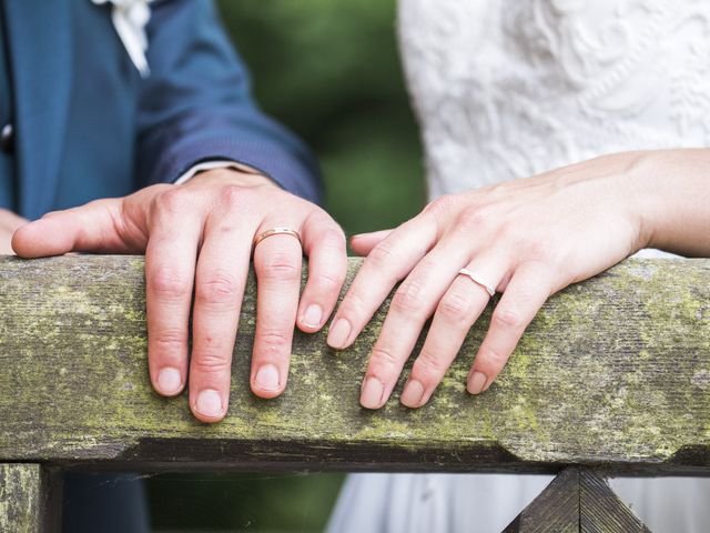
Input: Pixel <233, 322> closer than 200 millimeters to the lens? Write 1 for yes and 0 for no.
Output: 0
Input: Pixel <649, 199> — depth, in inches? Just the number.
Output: 24.8
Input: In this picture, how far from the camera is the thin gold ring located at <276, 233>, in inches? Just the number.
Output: 23.2
